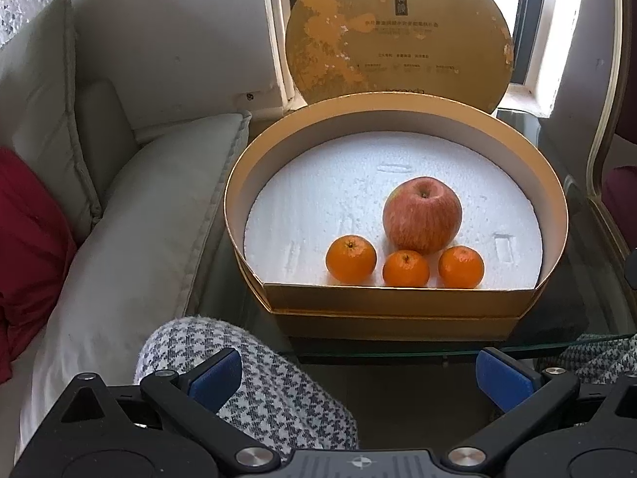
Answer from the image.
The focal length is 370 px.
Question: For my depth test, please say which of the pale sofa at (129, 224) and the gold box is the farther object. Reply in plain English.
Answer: The farther one is the pale sofa.

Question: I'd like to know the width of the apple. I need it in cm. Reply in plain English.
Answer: That'd be about 8.1 centimetres.

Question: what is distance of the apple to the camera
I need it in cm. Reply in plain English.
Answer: Maybe 34.8 centimetres.

